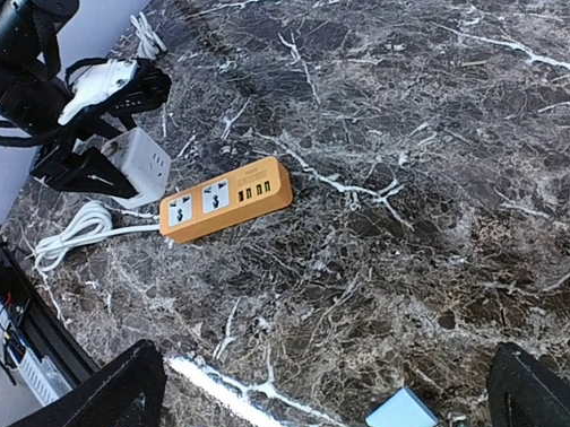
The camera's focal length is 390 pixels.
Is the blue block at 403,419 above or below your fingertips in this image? Below
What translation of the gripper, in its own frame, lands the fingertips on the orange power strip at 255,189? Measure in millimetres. Left: 76 millimetres; down: 100 millimetres; forward: 291 millimetres
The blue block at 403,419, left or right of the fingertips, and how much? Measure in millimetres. Right: 60 millimetres
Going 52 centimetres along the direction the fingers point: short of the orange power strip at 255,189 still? No
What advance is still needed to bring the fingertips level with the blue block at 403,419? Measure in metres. 0.088 metres
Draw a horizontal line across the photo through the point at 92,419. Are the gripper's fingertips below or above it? Above
